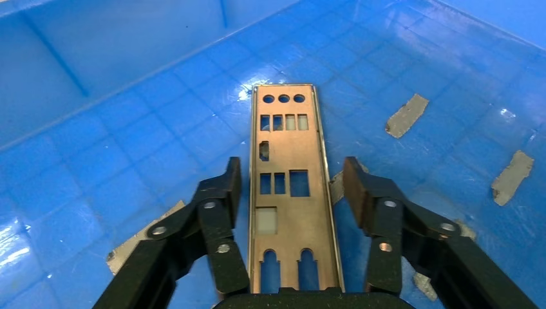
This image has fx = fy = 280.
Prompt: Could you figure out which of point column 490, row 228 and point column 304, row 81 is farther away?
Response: Point column 304, row 81.

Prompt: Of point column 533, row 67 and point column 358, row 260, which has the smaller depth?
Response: Point column 358, row 260.

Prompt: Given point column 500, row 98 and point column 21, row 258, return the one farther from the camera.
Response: Point column 500, row 98.

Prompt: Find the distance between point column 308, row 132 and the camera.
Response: ~202mm.

